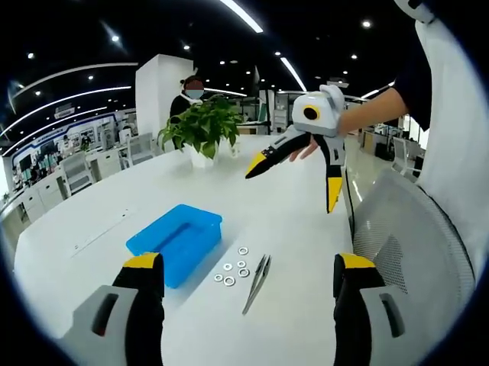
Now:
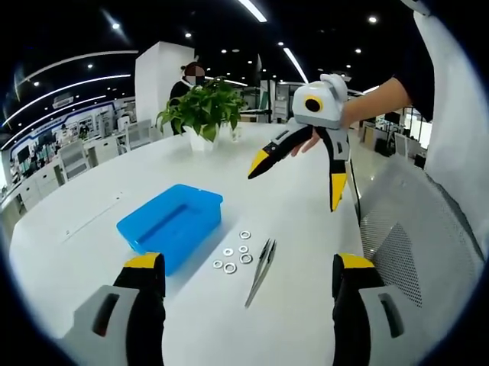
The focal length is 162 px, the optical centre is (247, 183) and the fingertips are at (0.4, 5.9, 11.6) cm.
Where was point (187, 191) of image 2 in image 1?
[189, 211]
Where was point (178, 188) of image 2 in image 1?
[181, 208]
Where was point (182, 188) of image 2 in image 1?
[184, 208]
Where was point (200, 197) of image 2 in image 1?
[201, 217]
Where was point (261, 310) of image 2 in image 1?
[259, 318]
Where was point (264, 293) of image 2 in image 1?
[260, 302]
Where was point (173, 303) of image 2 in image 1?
[178, 312]
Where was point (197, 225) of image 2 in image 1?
[199, 243]
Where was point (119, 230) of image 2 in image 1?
[129, 248]
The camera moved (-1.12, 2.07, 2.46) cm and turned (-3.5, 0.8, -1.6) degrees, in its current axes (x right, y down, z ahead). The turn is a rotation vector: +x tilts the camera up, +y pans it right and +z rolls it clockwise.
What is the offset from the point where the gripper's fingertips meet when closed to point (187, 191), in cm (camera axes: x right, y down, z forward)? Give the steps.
Same point in image 1: (189, 211)
Lens distortion: small
With the camera's turn undone = (189, 211) rotated by (3.5, -0.8, 1.6) degrees = (186, 199)
Parallax in y = 199 − 191 = 8 px, too small to triangulate
Depth by eye ≈ 31.6 cm
Right of the camera ≈ -12.4 cm
Down from the camera ≈ 1.7 cm
From the fingertips = (right, down, depth) − fingertips = (-12.4, 1.7, 31.6) − (0.4, 5.9, 11.6) = (-12.8, -4.2, 20.0) cm
Between the fingers? no
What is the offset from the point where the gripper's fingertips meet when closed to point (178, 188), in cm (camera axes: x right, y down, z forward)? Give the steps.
Same point in image 1: (181, 208)
Lens distortion: small
With the camera's turn undone = (181, 208) rotated by (3.5, -0.8, 1.6) degrees = (178, 196)
Parallax in y = 196 − 188 = 8 px, too small to triangulate
Depth by eye ≈ 31.9 cm
Right of the camera ≈ -14.6 cm
Down from the camera ≈ 1.1 cm
From the fingertips = (right, down, depth) − fingertips = (-14.6, 1.1, 31.9) − (0.4, 5.9, 11.6) = (-15.0, -4.8, 20.3) cm
Between the fingers? no
